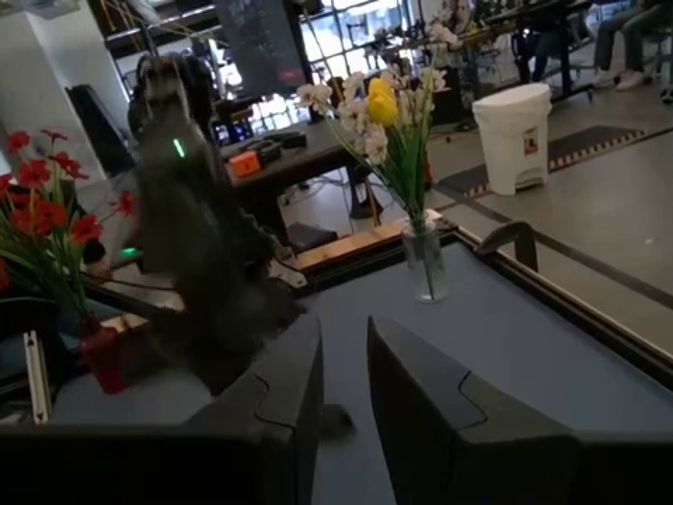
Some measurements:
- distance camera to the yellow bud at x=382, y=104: 20.4 in
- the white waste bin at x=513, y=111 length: 24.8 in
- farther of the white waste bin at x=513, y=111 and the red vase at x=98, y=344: The white waste bin
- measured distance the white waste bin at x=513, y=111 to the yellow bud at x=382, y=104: 104.2 in
